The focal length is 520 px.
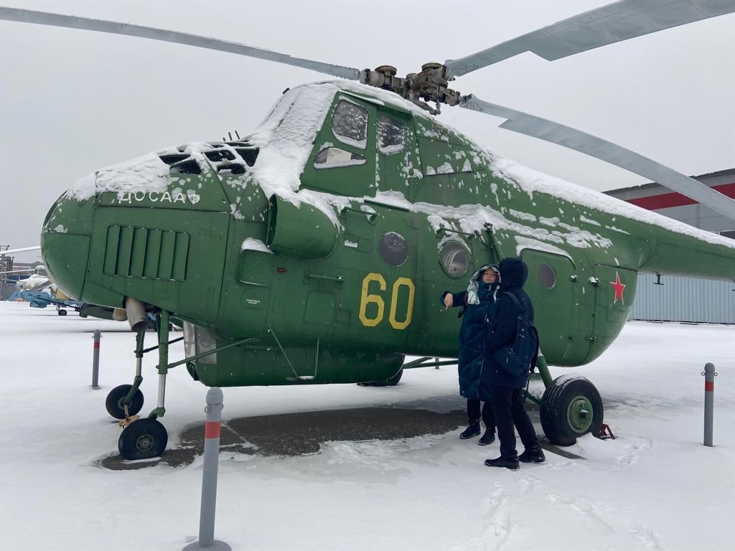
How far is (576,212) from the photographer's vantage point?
8.00 m

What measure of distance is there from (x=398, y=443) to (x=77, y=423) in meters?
4.05

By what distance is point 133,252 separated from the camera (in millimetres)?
4785

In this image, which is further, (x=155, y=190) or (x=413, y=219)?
(x=413, y=219)

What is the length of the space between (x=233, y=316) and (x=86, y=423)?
9.87 feet

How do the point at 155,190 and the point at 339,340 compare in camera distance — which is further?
the point at 339,340

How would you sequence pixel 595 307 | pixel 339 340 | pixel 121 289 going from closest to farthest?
pixel 121 289 → pixel 339 340 → pixel 595 307

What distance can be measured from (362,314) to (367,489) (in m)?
1.97

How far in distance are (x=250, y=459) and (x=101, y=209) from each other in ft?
9.08

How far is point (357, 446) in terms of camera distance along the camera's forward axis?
579 centimetres

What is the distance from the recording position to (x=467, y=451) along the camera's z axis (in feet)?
19.0

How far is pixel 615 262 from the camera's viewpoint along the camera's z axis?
8.01 m

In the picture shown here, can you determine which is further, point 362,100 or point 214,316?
point 362,100

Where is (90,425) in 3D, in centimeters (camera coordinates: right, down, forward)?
(-346, 187, 650)

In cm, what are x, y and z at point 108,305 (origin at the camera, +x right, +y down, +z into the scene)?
(-245, 29, 492)

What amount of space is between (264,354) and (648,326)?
3260 centimetres

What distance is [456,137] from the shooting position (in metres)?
7.11

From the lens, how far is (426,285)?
247 inches

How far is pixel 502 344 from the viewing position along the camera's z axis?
5.08 meters

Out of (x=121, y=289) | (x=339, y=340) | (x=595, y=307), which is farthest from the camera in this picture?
(x=595, y=307)

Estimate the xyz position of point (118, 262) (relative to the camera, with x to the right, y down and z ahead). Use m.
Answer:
(-2.28, -0.11, 4.75)

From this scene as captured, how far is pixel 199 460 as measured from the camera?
16.5 ft

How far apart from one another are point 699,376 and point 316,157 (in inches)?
457
